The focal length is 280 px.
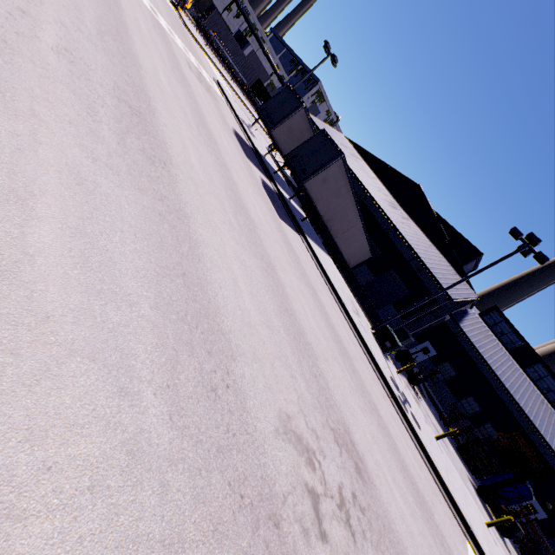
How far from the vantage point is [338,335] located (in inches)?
440

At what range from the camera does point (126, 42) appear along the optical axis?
926 cm

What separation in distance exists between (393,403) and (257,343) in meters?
9.81

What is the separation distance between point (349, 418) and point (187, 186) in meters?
7.22

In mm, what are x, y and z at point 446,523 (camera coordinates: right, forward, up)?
(5537, 9109, -8070)

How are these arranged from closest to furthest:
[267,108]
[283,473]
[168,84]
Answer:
1. [283,473]
2. [168,84]
3. [267,108]

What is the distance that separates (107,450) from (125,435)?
18cm

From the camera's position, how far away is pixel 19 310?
7.76ft

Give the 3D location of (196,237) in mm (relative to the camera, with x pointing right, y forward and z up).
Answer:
(-1680, 5750, 836)

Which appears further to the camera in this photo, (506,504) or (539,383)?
(539,383)

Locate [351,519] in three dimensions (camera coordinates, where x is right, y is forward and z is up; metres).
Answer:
(1.27, 4.75, -4.13)

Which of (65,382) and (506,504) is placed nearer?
(65,382)

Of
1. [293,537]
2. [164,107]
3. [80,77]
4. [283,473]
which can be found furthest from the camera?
[164,107]

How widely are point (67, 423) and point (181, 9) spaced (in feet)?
171

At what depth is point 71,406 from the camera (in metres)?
2.29

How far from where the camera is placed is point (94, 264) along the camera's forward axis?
327cm

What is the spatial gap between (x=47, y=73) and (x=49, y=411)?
5453 millimetres

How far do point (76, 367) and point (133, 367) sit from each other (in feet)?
1.80

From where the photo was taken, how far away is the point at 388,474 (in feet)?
24.0

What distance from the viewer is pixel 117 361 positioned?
284cm

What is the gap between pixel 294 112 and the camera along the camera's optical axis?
17.8 metres

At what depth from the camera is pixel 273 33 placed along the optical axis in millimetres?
78938

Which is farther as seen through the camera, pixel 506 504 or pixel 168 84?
pixel 506 504
